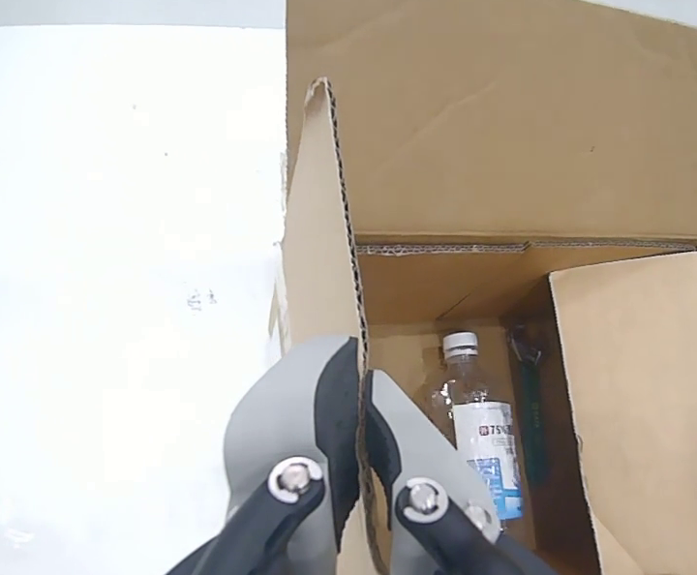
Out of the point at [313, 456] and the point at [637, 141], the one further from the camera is the point at [637, 141].
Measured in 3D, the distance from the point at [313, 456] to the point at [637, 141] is 26 centimetres.
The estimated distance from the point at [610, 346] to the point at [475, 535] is 28 centimetres.
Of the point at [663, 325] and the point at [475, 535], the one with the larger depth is the point at [663, 325].
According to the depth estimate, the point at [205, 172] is 44 centimetres from the camera.
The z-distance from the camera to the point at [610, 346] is 31 centimetres.
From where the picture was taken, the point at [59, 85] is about 44 centimetres away.
